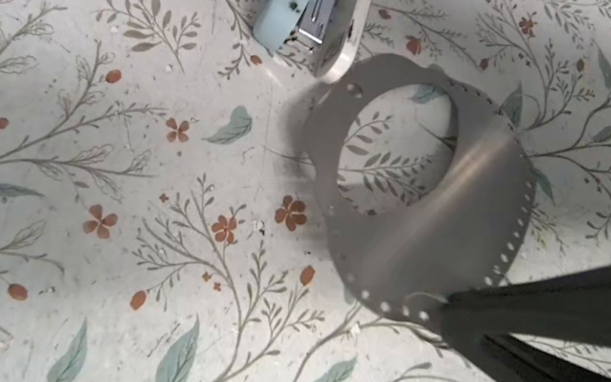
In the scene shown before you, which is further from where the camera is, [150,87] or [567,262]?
[567,262]

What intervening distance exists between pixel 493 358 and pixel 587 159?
20.7cm

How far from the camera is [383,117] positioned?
296mm

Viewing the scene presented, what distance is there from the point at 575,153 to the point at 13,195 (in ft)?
1.102

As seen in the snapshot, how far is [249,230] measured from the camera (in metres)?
0.247

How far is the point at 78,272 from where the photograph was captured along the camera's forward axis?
0.207m

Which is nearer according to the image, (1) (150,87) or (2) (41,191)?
(2) (41,191)

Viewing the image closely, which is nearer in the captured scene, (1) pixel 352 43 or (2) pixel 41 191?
(2) pixel 41 191

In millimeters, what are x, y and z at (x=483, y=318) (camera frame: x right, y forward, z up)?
(63, 205, -43)

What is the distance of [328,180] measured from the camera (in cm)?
26.4

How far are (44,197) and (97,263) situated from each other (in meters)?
0.035

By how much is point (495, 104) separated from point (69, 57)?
24.4 centimetres

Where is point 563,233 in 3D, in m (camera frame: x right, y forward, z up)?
(0.151, 0.342, -0.022)

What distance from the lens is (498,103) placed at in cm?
33.7

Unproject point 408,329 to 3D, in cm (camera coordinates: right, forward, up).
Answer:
(5.0, 27.8, -6.5)

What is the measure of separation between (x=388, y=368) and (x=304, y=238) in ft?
0.239

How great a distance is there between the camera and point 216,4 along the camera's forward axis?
0.259m

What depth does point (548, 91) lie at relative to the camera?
0.361 metres

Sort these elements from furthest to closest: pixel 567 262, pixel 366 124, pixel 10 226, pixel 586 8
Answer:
1. pixel 586 8
2. pixel 567 262
3. pixel 366 124
4. pixel 10 226

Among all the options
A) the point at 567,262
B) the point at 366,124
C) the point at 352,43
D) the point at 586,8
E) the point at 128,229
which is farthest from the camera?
the point at 586,8

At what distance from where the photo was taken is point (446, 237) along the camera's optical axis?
0.265 meters

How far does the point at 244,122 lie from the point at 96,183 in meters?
0.080

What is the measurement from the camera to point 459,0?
0.341 metres
